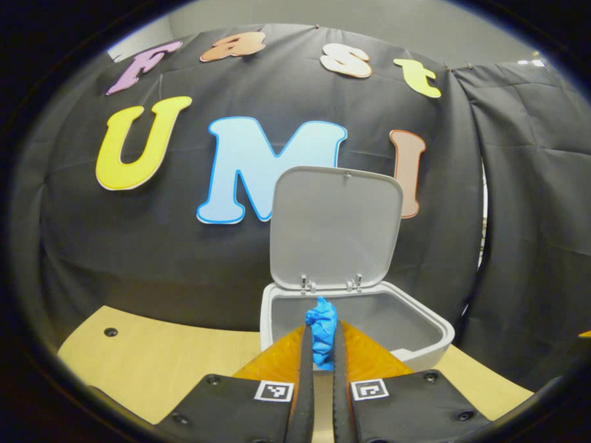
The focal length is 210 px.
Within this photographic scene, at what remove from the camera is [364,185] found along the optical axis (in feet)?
1.011

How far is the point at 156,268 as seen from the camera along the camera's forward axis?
50.7cm

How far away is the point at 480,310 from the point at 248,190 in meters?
0.972

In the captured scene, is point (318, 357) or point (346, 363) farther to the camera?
point (318, 357)

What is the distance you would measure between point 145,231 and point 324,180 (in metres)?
0.525

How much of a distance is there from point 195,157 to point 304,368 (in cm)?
57.5

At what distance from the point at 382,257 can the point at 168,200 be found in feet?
1.780

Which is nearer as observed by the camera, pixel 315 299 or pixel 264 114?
pixel 315 299

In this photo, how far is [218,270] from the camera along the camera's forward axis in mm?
531

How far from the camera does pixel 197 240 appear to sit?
51.6 centimetres

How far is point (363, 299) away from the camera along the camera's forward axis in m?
0.327

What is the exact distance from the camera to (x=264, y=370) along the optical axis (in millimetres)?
73

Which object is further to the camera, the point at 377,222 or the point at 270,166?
the point at 270,166

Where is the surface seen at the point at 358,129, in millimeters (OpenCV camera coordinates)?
(183, -321, 559)

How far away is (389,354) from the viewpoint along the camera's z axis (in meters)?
0.079

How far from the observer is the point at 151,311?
20.57 inches

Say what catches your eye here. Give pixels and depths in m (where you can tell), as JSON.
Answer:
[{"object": "tabletop", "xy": [163, 356]}, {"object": "crumpled paper", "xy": [321, 332], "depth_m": 0.118}, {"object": "garbage bin", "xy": [418, 330], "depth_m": 0.206}, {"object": "lid", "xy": [335, 227], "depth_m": 0.317}]

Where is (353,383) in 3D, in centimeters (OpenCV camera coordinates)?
(2.1, 7.2, 5.6)
